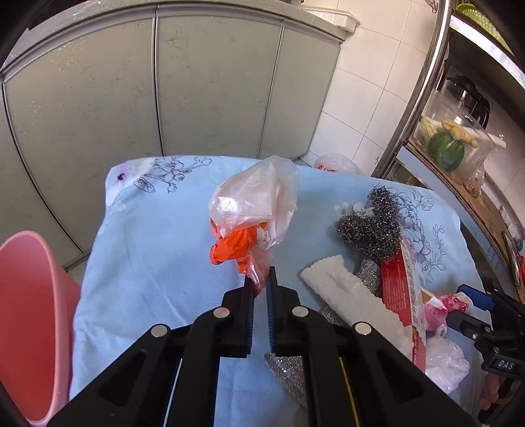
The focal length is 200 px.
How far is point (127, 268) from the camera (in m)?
0.133
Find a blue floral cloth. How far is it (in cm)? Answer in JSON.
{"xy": [150, 272], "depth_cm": 13.7}
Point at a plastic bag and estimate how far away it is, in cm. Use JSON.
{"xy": [252, 208], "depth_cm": 9.5}
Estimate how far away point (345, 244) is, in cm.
18.5
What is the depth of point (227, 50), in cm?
39.9
